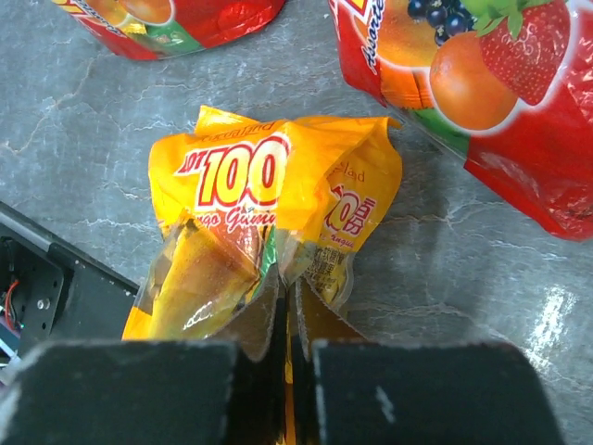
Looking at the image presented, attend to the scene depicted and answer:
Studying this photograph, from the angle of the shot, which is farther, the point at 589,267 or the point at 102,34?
the point at 102,34

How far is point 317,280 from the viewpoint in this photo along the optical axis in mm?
150

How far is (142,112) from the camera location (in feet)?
0.988

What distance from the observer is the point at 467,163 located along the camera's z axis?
0.160m

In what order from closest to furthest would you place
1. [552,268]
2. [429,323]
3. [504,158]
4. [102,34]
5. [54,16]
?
[504,158] < [552,268] < [429,323] < [102,34] < [54,16]

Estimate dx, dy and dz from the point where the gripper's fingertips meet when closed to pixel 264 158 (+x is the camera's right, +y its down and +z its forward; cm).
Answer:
(-1.1, -4.8, 0.3)

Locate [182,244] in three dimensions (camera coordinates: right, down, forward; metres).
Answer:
(-0.052, 0.010, 0.168)

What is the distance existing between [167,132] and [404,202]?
19.3 cm

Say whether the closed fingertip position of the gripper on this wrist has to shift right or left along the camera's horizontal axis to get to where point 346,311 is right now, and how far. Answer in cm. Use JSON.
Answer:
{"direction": "right", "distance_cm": 3.0}

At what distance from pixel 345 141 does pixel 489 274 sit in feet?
0.312

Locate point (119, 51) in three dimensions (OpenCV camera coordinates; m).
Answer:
(-0.145, -0.141, 0.295)

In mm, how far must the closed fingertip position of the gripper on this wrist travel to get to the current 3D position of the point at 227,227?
34

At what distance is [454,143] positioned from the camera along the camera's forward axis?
0.154m

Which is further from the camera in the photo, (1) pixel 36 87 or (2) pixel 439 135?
(1) pixel 36 87

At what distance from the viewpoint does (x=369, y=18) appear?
0.144 meters

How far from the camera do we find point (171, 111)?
284mm

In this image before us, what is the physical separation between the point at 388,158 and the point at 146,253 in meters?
0.207

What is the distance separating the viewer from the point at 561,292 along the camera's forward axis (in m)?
0.156

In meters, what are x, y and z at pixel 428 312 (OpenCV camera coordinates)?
(0.067, 0.045, 0.181)

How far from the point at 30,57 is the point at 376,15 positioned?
433 mm

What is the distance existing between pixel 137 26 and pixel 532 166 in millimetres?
252

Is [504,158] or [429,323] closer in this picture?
[504,158]

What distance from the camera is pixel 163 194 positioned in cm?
18.6

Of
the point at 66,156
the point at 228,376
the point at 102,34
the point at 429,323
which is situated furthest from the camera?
the point at 66,156

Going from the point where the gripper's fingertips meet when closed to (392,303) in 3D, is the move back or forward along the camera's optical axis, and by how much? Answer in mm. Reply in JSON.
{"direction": "forward", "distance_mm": 41}

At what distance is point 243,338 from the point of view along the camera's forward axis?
0.078m

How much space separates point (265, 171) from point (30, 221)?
0.345 metres
